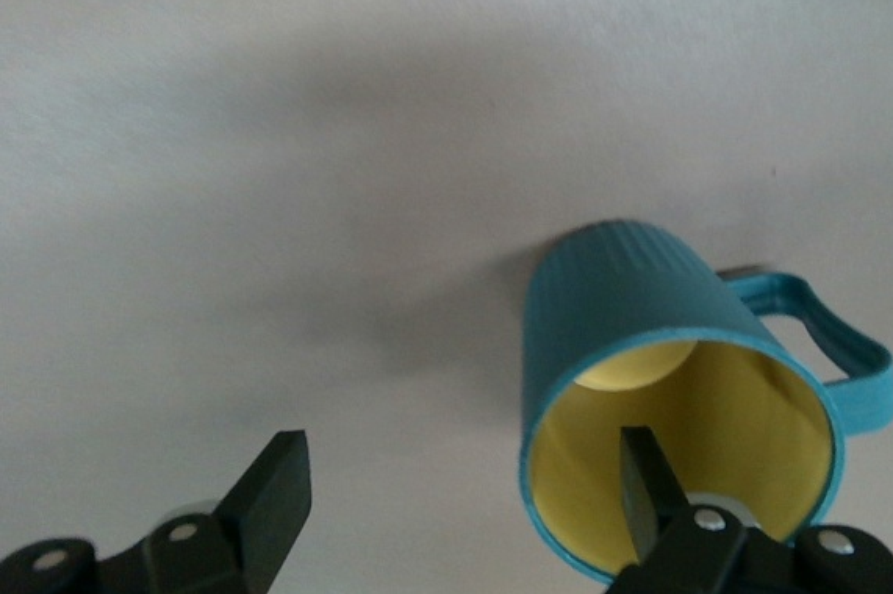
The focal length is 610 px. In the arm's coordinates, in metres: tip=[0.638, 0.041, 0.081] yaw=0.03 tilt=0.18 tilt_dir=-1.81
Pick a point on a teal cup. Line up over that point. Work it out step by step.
Teal cup: at (637, 338)
Going straight down, the gripper lands at: (485, 311)
Error right in the image ≈ 0.045 m
Error up in the image ≈ 0.031 m, after correcting for the viewing angle (in raw pixels, the point is below the landing spot)
Image right, in the arm's axes = (cos(yaw), sin(yaw)) = (cos(0.03), sin(0.03)) = (1.000, 0.030)
Image up, in the arm's axes = (-sin(yaw), cos(yaw)) = (-0.030, 1.000)
Move = error right × image right + error up × image up = 0.045 × (1.000, 0.030) + 0.031 × (-0.030, 1.000) = (0.044, 0.032) m
Goal = tip + move = (0.638, 0.041) + (0.044, 0.032) = (0.682, 0.073) m
Length of the move = √(0.044² + 0.032²) = 0.054 m
Lined up to begin with (within 0.02 m)? 0.054 ≥ 0.02, so no
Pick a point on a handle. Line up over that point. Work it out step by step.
Handle: at (864, 397)
Going straight down, the gripper lands at: (485, 311)
Error right in the image ≈ 0.115 m
Error up in the image ≈ 0.004 m
Image right, in the arm's axes = (cos(yaw), sin(yaw)) = (cos(0.03), sin(0.03)) = (1.000, 0.030)
Image up, in the arm's axes = (-sin(yaw), cos(yaw)) = (-0.030, 1.000)
Move = error right × image right + error up × image up = 0.115 × (1.000, 0.030) + 0.004 × (-0.030, 1.000) = (0.115, 0.007) m
Goal = tip + move = (0.638, 0.041) + (0.115, 0.007) = (0.753, 0.048) m
Length of the move = √(0.115² + 0.007²) = 0.115 m
Lined up to begin with (within 0.02 m)? 0.115 ≥ 0.02, so no
